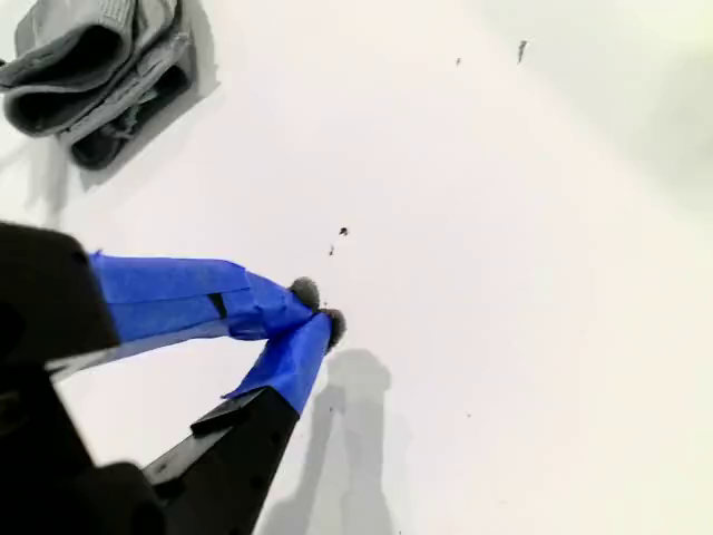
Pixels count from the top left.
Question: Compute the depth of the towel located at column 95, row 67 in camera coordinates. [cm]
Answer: Around 24 cm

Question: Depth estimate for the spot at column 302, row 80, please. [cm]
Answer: Around 22 cm

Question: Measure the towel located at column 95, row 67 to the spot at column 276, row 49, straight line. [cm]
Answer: Around 8 cm

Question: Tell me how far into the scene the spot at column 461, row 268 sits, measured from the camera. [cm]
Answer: Around 16 cm

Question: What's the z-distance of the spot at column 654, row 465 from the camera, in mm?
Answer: Around 118 mm

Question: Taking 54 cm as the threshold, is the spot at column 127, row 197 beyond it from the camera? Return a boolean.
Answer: False

